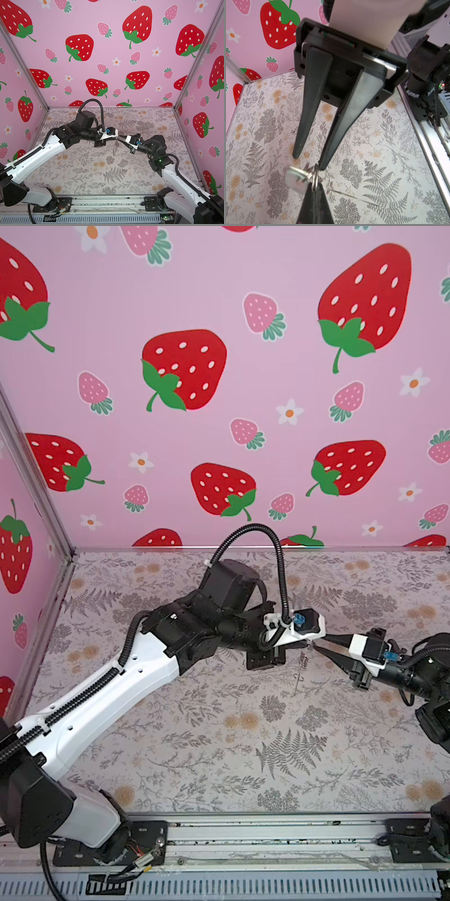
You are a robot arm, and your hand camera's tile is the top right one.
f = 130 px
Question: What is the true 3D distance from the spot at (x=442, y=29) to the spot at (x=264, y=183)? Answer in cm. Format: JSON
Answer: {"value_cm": 58.8}

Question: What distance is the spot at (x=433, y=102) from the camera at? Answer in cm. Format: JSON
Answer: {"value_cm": 40.6}

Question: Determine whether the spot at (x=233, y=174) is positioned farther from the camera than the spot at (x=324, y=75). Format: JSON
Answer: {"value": true}

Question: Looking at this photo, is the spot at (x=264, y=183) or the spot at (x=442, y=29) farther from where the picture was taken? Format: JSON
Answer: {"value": "spot at (x=264, y=183)"}

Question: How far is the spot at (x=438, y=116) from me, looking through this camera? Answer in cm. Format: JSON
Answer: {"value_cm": 38.1}

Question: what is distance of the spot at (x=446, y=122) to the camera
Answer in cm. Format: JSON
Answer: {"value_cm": 38.9}

